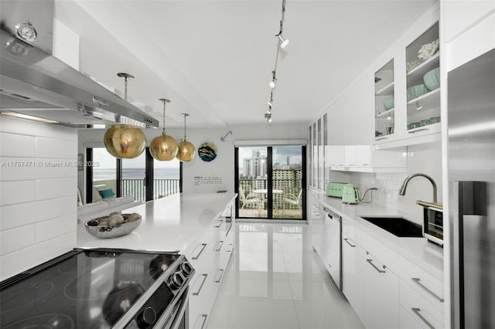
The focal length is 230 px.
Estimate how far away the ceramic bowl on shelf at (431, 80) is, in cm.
151.1
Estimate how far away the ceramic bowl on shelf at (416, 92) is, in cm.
167.7
